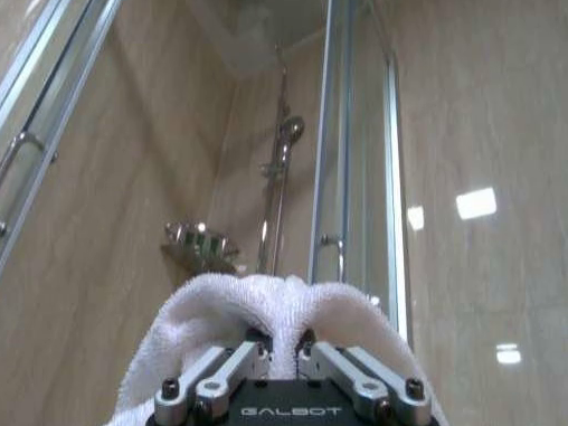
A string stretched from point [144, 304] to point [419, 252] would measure 924 mm.
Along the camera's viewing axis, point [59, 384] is 989 mm out.
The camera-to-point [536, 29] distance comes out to 1199 mm.
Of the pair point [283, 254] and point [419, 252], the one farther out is point [283, 254].
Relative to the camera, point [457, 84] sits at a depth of 1262 mm.
